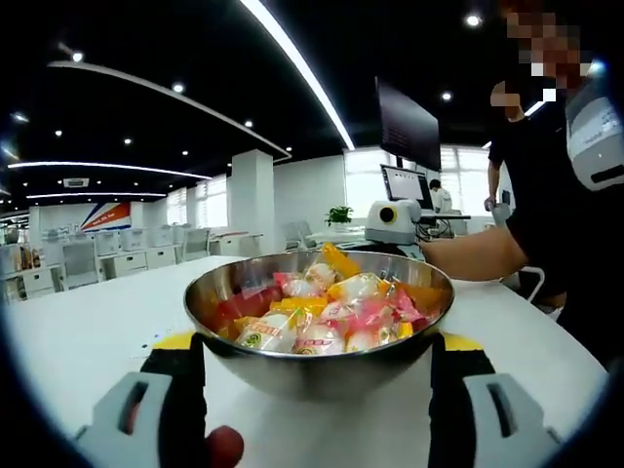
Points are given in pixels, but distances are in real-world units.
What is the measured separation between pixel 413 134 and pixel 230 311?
3.483ft

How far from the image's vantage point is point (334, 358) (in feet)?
0.21

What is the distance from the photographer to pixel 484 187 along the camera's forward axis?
12.124 feet

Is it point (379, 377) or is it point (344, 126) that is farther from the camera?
point (344, 126)

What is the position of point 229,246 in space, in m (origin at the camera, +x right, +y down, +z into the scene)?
(-1.302, 0.121, 2.821)

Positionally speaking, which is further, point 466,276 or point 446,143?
point 446,143

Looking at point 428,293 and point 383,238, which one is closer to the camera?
point 428,293

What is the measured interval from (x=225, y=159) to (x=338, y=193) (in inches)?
117.96

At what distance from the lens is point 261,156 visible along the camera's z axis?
4197mm

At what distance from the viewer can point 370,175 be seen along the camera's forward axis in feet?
15.33

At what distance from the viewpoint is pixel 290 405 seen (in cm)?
13.7

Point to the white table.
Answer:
(88, 331)

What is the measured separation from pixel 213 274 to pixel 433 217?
0.74m

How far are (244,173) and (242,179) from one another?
0.16 m

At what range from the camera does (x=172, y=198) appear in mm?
5747

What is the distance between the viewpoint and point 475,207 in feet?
12.57

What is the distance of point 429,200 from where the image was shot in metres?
1.01

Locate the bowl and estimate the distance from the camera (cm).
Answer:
(318, 366), 6.3 cm

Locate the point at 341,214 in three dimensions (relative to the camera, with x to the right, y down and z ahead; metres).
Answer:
(0.330, -0.325, 2.903)
